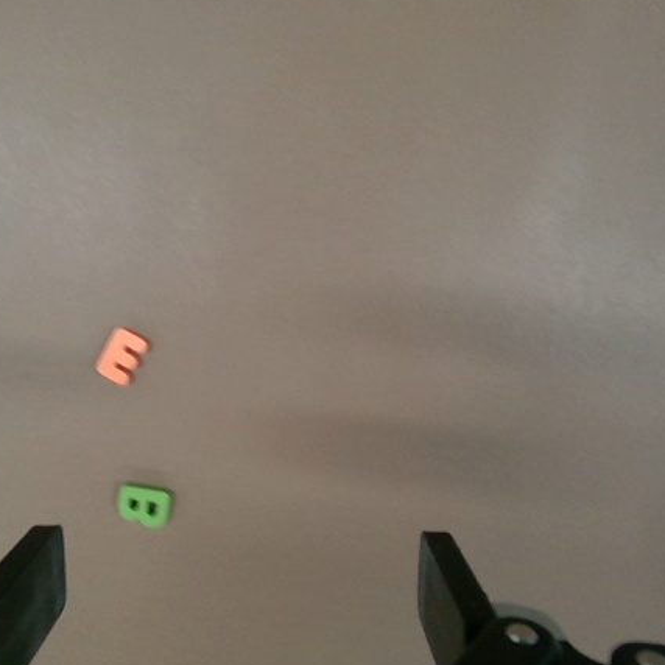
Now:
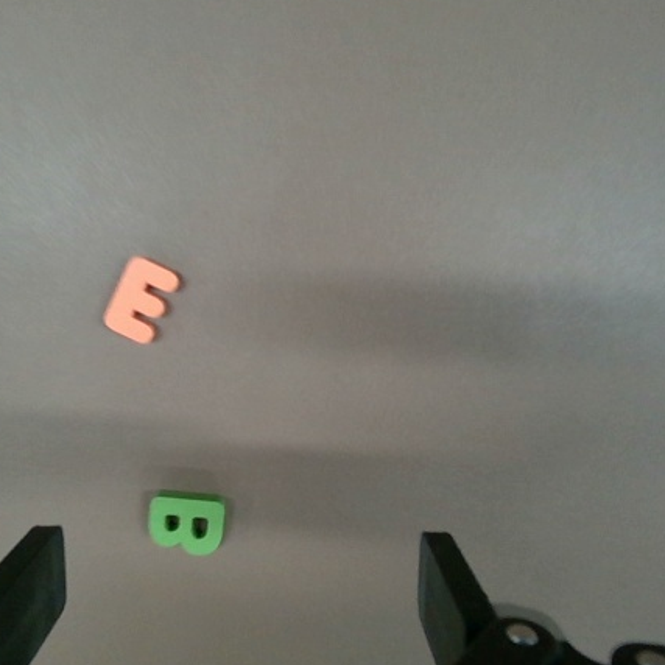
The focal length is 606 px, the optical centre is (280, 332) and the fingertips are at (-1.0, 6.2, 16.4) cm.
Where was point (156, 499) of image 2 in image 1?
[123, 487]
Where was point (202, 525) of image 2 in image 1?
[155, 507]
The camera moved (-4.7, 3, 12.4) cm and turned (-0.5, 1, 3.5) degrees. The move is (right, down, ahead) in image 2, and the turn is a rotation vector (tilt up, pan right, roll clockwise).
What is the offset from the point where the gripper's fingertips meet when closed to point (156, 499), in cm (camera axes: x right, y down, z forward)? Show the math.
Match in image 1: (123, 487)
Lens distortion: small
Without the rotation = (123, 487) rotated by (0.5, -1, -3.5) degrees = (122, 492)
Parallax in x = 122 - 156 = -34 px
Pixels from centre = 122 - 280 = -158 px
Depth = (focal length * move right - pixels from centre * move ahead) / parallax = (606 * (-4.7) - (-158) * 12.4) / (-34) = (-2848.2 - (-1959.2)) / (-34) = -889 / (-34) = 26.1 cm
Right of the camera = (x - centre x) * depth / focal length = (156 - 280) * 26.1 / 606 = -5.3 cm
Down from the camera = (y - centre y) * depth / focal length = (499 - 332) * 26.1 / 606 = 7.2 cm
Offset = (right, down, depth) - fingertips = (-5.3, 7.2, 26.1) - (-1.0, 6.2, 16.4) = (-4.3, 1.0, 9.7) cm
Between the fingers? no
